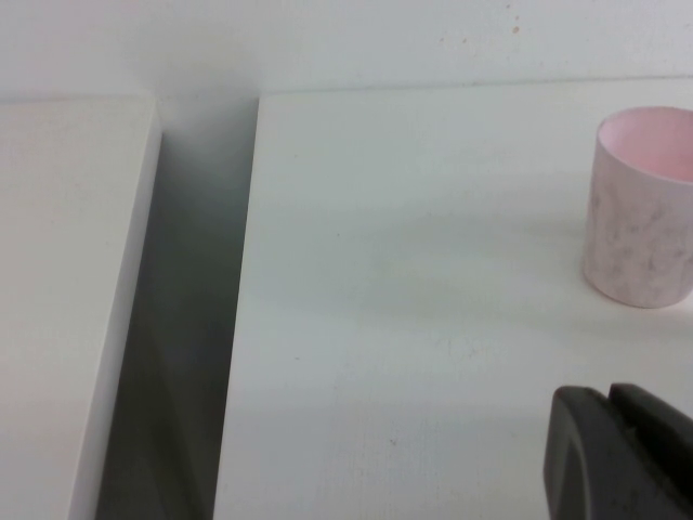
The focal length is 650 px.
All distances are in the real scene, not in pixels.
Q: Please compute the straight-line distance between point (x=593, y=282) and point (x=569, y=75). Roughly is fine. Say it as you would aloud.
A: two hundred ninety millimetres
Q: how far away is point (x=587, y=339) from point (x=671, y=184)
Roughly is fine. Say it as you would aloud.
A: eighty-eight millimetres
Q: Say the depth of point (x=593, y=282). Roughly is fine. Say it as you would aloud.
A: three hundred fifty-eight millimetres
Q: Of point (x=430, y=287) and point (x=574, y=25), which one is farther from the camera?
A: point (x=574, y=25)
